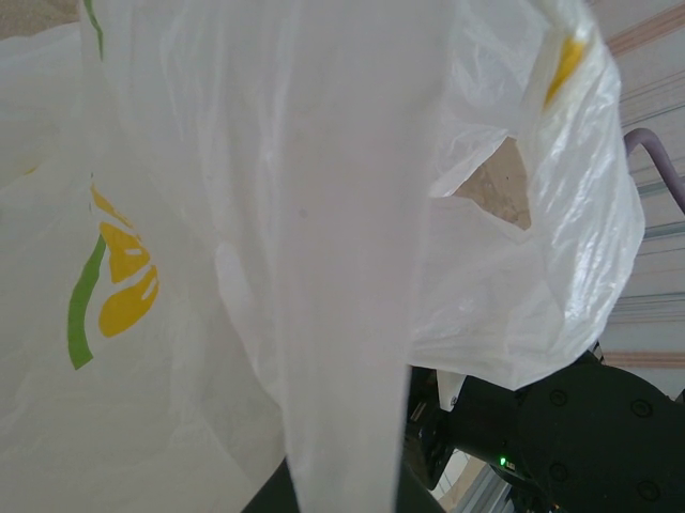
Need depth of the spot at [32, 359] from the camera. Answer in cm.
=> 22.4 cm
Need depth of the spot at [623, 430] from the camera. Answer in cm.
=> 14.8 cm
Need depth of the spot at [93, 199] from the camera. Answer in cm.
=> 25.6 cm
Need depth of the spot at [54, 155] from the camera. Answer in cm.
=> 24.7 cm
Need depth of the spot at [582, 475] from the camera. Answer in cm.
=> 15.3 cm
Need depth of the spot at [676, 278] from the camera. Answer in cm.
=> 66.4 cm
